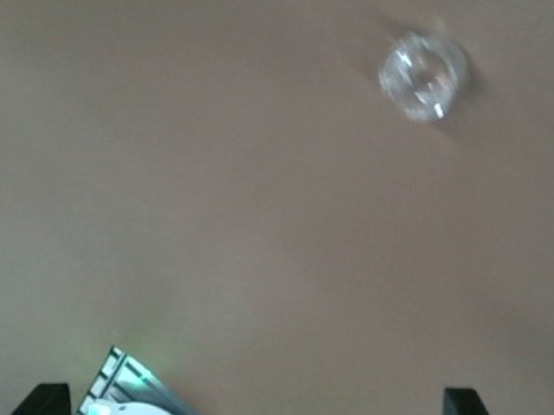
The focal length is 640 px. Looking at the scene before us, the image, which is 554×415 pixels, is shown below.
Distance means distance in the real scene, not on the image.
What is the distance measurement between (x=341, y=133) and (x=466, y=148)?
0.317ft

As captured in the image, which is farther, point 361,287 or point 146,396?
point 146,396

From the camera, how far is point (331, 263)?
0.540 m

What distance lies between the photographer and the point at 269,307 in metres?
0.588

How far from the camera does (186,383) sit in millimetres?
672

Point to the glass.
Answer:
(423,77)

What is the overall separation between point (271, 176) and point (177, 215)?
11.1 cm

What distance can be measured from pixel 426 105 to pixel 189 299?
30.7 cm

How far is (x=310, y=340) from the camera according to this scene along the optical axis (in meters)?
0.580

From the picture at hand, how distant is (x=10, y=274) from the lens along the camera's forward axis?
0.735 m

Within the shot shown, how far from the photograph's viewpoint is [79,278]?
0.686m

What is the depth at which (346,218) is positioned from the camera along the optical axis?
519 mm

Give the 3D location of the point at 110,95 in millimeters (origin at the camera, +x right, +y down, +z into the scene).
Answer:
(-152, -102, 582)

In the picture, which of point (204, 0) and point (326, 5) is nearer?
point (326, 5)

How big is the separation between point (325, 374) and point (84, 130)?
32.2 cm

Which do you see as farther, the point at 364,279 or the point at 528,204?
the point at 364,279

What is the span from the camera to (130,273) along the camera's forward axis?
65.1 centimetres

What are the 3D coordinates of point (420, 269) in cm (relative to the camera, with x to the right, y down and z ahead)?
(11.5, 5.0, 50.7)
